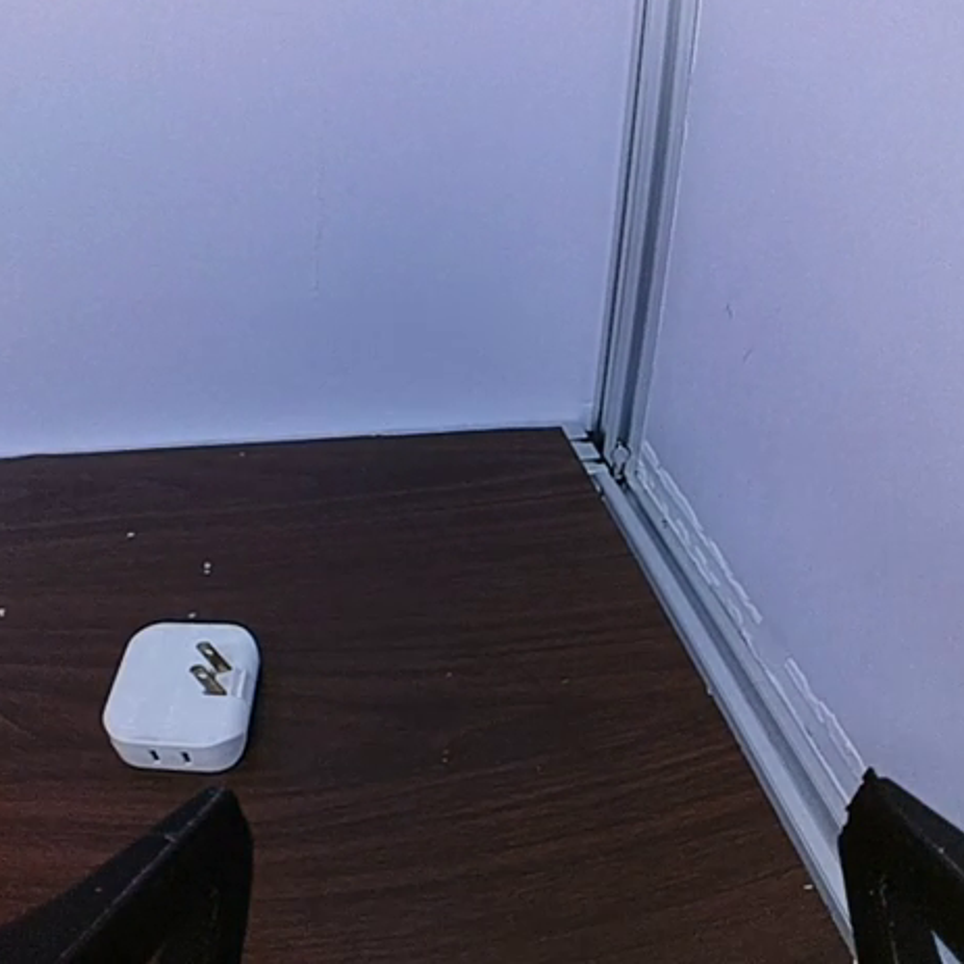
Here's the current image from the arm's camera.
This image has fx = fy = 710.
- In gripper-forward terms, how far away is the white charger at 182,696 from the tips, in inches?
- ~4.5in
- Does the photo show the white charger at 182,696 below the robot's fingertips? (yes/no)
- no
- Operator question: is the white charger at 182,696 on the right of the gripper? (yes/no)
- no
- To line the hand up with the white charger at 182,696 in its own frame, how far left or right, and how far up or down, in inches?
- left: 5.3in, then down: 3.4in
